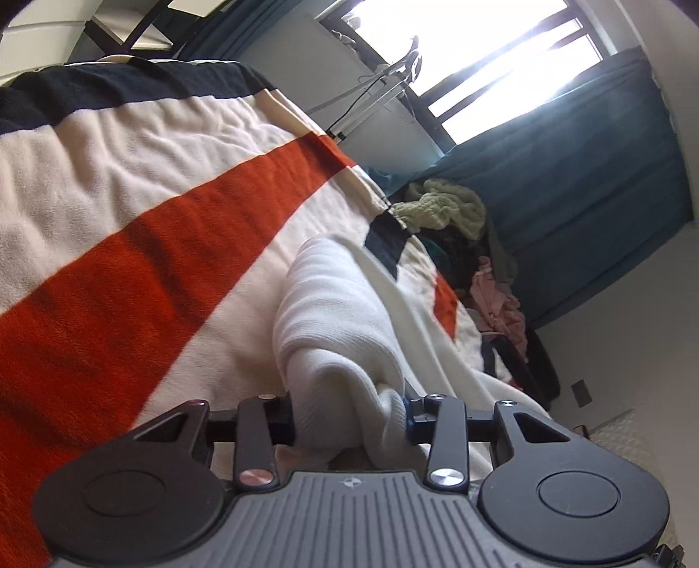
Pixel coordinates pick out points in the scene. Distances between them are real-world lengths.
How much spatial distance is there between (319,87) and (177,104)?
1515 millimetres

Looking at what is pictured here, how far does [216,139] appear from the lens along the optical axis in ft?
1.02

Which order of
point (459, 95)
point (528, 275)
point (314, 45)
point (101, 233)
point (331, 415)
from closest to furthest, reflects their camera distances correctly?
point (331, 415) → point (101, 233) → point (314, 45) → point (459, 95) → point (528, 275)

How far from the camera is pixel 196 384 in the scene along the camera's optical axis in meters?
0.18

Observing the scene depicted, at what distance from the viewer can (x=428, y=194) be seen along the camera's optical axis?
1.45 metres

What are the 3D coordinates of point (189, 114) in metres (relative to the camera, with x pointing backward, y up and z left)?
(-0.274, 0.204, 0.176)

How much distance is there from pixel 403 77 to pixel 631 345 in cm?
199.3

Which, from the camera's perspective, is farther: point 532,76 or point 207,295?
point 532,76

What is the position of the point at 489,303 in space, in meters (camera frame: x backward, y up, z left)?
(-1.490, 0.004, -0.664)

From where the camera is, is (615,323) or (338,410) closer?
(338,410)

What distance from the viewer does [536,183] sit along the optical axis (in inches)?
62.27

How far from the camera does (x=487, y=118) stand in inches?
61.91

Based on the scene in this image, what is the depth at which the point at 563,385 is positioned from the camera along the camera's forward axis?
1729 millimetres

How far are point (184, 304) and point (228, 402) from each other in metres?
0.07

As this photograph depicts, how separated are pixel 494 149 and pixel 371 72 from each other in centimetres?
77.2

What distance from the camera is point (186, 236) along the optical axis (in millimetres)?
219

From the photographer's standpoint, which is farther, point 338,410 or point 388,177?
point 388,177

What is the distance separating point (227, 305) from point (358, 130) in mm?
1627

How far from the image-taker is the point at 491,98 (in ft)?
4.93

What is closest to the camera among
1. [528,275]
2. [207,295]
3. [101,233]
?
[101,233]

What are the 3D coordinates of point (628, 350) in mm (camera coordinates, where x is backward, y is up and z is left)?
(-1467, -292, -1711)

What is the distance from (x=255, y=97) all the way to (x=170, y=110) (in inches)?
10.10

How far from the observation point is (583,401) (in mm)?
1538
